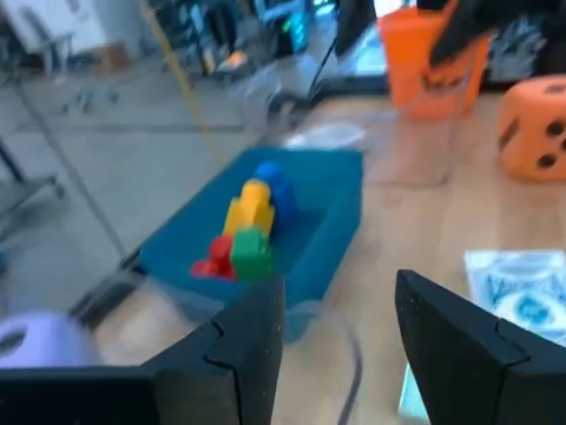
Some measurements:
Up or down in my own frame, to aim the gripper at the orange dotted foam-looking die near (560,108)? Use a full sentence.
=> To aim directly at the orange dotted foam-looking die near (560,108), the end effector must shift, in its own frame, up.
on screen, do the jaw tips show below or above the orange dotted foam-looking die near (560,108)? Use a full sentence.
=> The jaw tips appear below the orange dotted foam-looking die near (560,108) in the frame.
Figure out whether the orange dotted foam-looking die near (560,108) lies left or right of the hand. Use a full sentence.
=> Horizontally, the orange dotted foam-looking die near (560,108) is offset from the gripper to the right.
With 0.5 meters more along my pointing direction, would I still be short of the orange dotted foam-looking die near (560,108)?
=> no
